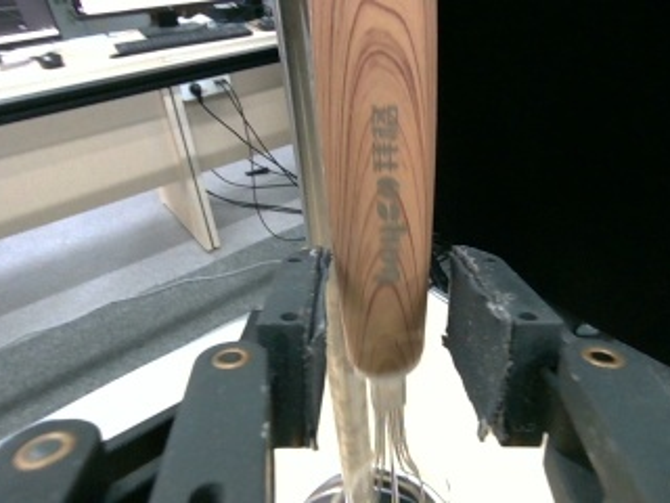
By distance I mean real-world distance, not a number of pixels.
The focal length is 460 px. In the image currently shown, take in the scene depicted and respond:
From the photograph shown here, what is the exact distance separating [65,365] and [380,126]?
1.593m

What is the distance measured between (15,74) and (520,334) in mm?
1588

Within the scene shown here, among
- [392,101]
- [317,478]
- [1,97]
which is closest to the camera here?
[392,101]

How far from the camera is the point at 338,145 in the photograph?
9.5 centimetres

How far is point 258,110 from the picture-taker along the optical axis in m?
1.671

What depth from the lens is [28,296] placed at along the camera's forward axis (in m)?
1.684

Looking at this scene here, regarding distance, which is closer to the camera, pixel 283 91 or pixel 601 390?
pixel 601 390

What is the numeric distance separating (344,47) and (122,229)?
2.154 m

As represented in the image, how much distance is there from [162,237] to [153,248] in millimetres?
71

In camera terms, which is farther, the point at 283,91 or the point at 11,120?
the point at 283,91

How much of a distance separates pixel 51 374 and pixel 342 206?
1.572 m

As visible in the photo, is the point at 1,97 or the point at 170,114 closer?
the point at 1,97

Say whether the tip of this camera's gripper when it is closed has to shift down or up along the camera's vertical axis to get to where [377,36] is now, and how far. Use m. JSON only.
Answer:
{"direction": "up", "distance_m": 0.048}

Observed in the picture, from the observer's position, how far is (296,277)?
0.331 ft

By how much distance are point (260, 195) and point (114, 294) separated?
2.604 ft

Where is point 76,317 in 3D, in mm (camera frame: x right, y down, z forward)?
(-879, 225, 1574)

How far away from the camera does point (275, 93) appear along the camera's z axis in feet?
5.511

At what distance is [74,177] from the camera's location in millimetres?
1437

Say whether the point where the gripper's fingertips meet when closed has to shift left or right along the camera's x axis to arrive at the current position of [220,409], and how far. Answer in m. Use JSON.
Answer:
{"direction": "left", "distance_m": 0.029}

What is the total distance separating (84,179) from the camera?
1457 millimetres

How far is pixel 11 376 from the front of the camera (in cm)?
138.1

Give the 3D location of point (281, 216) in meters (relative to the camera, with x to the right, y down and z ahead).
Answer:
(-0.232, -0.152, 2.010)

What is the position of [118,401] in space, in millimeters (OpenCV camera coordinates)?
(-229, 159, 488)

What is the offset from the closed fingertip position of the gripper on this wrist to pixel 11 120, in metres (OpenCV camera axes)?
(-0.635, -0.259, 0.779)

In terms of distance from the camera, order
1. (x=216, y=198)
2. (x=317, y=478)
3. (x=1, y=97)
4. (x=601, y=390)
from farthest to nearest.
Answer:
(x=216, y=198), (x=1, y=97), (x=317, y=478), (x=601, y=390)

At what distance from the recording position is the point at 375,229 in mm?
104

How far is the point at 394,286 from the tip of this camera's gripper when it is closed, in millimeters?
2
